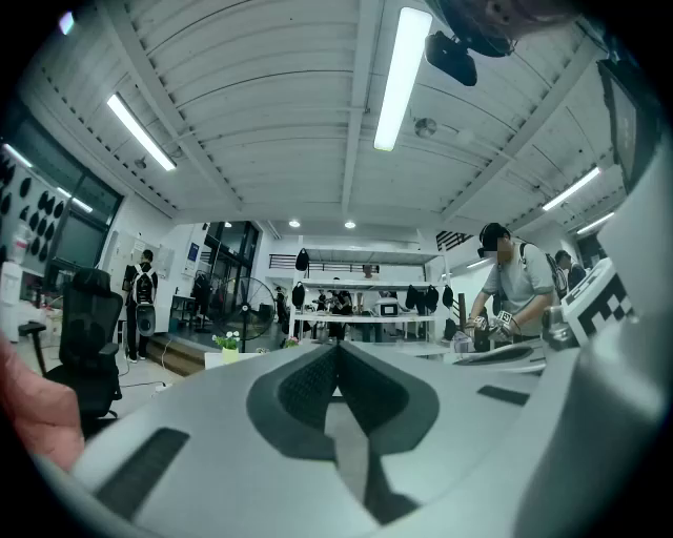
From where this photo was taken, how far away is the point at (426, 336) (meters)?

2.183m

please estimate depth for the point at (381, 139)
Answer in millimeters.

1161mm

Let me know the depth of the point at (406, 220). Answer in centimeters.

263.1cm

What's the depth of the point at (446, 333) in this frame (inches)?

63.9in

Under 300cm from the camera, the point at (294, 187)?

yep

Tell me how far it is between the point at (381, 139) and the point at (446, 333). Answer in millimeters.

2228mm

